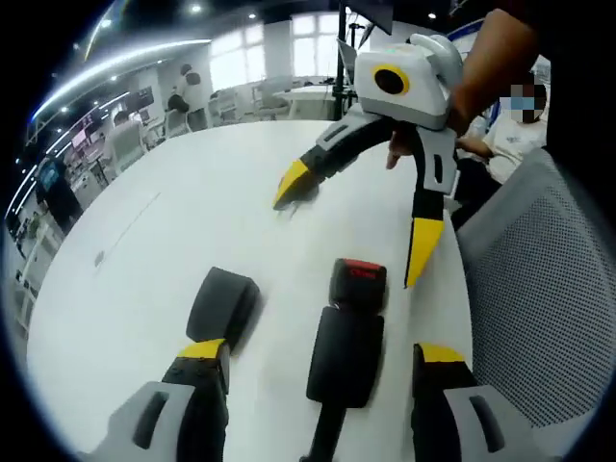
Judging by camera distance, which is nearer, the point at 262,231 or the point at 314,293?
the point at 314,293

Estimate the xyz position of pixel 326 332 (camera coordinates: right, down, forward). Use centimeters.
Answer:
(0.7, 6.3, 14.1)

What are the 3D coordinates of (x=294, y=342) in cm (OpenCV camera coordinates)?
(-2.1, 8.3, 16.3)

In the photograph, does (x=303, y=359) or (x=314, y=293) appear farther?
(x=314, y=293)

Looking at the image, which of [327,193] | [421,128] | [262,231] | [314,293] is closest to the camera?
[421,128]

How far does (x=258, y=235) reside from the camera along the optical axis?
248 millimetres

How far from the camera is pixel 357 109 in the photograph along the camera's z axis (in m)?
0.16

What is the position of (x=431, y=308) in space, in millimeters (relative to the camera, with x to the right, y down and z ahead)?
(116, 63, 179)

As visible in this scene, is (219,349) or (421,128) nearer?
(219,349)

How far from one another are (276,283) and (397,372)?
14.3cm

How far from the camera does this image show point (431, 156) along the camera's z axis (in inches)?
5.02

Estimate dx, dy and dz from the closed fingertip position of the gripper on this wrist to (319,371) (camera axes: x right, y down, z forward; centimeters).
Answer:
(-0.3, 2.7, 0.8)

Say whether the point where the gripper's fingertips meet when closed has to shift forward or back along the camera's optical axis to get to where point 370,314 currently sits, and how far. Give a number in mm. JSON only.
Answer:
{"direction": "forward", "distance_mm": 34}

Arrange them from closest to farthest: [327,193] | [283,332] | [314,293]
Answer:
[283,332]
[314,293]
[327,193]

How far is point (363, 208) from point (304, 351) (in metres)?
0.20

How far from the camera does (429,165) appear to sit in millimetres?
128

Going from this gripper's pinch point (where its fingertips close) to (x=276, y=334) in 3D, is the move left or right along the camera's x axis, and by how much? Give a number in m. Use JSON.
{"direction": "left", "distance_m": 0.040}

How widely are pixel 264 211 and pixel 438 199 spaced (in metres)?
0.22

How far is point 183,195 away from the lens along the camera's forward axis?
32.3 cm

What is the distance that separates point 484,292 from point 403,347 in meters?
0.13

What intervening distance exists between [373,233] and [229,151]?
0.43m

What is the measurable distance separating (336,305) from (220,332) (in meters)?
0.10

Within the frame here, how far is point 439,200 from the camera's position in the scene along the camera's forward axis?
12.6 cm

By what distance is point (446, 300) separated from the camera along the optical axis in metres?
0.18

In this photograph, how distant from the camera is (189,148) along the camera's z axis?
1.743 ft

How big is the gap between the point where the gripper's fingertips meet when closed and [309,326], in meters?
0.06

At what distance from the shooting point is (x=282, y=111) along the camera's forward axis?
287.5cm
